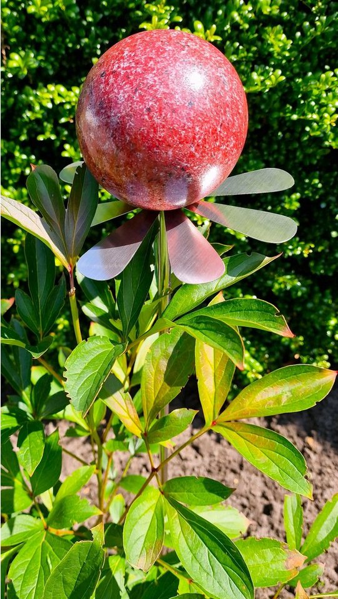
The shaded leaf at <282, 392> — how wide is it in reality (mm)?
32 millimeters
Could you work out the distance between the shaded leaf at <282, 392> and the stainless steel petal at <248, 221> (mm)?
135 millimeters
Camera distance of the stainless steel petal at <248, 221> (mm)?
451 millimeters
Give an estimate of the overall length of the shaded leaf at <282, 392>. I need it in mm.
93 millimeters
